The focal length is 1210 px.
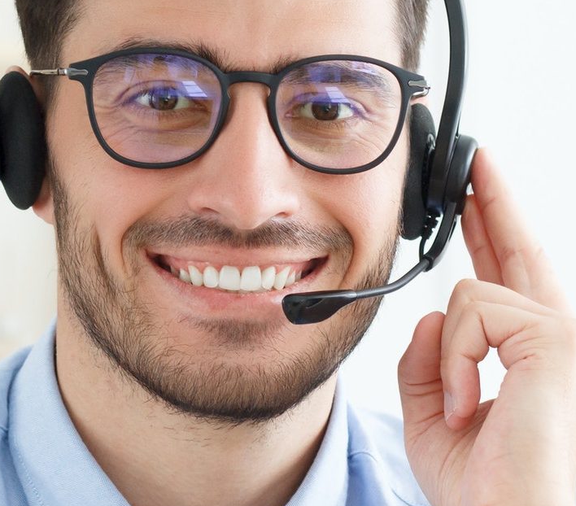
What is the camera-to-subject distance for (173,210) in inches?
47.4

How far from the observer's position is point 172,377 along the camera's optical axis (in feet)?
4.03

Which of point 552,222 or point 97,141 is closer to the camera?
point 97,141

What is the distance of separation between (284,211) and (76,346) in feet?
0.91

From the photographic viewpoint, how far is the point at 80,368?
4.20 ft

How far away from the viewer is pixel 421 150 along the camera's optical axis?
134 centimetres

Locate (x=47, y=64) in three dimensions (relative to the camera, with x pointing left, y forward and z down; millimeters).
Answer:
(271, 1357, -213)

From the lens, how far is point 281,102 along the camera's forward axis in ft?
3.92

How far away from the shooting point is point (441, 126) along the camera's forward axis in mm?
1307

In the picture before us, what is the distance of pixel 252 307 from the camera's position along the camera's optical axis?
1230 millimetres

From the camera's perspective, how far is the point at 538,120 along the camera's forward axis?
262 centimetres

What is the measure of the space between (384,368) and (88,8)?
5.04 ft

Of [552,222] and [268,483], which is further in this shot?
[552,222]

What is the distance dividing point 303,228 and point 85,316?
248mm

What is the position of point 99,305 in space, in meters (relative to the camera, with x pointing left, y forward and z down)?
(0.20, 1.25, 0.05)

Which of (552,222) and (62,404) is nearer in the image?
(62,404)

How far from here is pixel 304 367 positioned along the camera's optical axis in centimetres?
125

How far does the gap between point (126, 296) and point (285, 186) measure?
0.20m

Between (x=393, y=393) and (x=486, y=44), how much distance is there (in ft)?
2.55

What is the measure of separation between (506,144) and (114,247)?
5.09 ft

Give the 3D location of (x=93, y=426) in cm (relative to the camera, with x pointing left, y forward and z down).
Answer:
(21, 128, 19)
